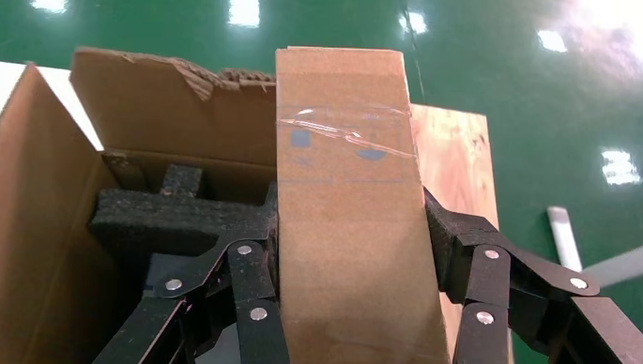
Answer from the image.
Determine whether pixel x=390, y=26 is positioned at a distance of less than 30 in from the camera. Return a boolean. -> false
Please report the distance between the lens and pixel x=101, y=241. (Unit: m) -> Pixel x=101, y=241 sits about 0.450 m away.
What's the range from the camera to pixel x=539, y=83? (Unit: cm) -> It's 153.0 cm away.
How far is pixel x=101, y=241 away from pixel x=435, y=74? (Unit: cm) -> roughly 125.6 cm
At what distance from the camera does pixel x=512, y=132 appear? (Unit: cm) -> Maybe 141.8 cm.
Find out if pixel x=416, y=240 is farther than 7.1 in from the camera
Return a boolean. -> false
